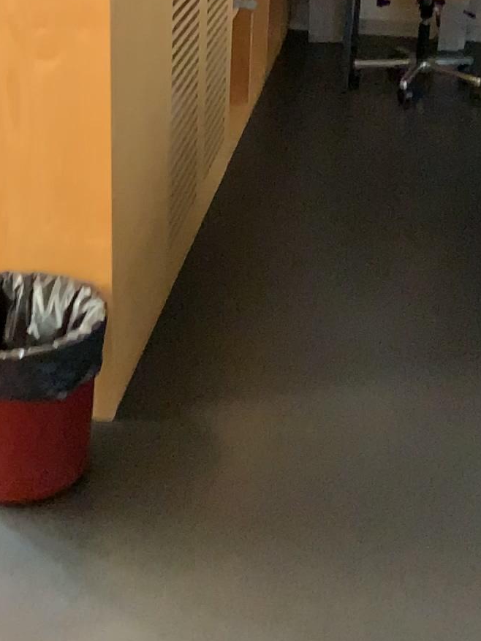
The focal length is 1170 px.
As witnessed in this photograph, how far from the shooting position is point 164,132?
2959mm

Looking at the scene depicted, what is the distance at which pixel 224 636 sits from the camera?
7.23ft

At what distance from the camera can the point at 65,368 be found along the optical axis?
7.59 feet

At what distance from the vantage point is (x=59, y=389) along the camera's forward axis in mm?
2310

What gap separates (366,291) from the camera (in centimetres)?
345

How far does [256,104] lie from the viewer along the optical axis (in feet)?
15.9

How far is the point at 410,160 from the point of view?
4.48 meters

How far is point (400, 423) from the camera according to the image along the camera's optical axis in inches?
112

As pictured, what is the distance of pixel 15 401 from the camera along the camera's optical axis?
2.28 m

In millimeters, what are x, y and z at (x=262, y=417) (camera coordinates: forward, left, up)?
(2832, -52, -228)
